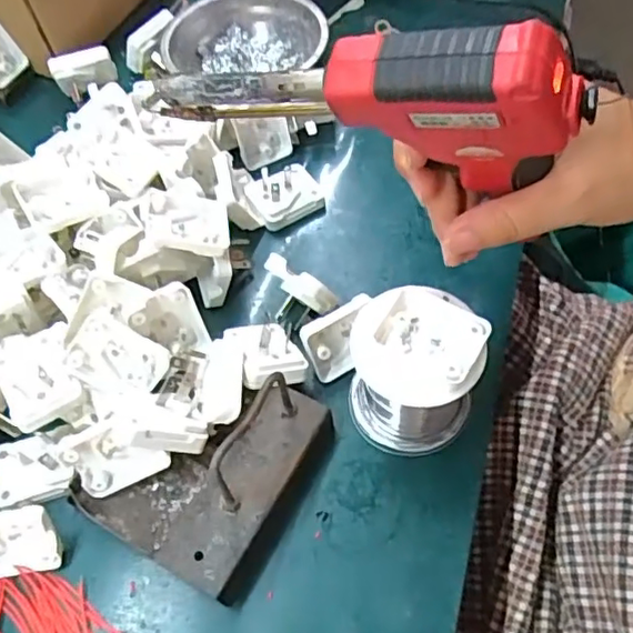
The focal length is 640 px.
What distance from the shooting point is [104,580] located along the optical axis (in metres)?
0.325

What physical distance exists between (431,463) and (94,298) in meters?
0.206

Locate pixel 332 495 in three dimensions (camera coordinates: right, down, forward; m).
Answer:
(0.009, 0.096, 0.342)

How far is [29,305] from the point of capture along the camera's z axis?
0.368 metres

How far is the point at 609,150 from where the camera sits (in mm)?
264

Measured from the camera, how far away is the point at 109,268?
35.7 centimetres

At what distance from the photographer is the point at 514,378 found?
1.437 feet

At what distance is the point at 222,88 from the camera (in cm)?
27.1

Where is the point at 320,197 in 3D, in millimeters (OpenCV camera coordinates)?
(3, -83, 441)

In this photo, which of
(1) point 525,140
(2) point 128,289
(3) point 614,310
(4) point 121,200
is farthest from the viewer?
(3) point 614,310

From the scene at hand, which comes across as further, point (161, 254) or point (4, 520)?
point (161, 254)

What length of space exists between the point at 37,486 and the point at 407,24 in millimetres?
474

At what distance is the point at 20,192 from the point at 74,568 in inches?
8.68

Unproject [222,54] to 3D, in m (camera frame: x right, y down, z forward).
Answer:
(-0.077, -0.215, 0.523)

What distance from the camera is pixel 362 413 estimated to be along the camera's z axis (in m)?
0.360

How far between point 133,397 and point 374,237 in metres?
0.196

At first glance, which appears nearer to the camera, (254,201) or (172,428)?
(172,428)

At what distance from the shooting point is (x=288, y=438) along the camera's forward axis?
13.27 inches

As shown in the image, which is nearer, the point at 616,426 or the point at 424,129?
the point at 424,129

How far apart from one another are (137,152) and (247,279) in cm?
11.2

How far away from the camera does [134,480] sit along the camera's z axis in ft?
1.107

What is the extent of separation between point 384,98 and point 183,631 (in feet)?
0.863

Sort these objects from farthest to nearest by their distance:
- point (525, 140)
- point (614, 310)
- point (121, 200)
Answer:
point (614, 310) → point (121, 200) → point (525, 140)
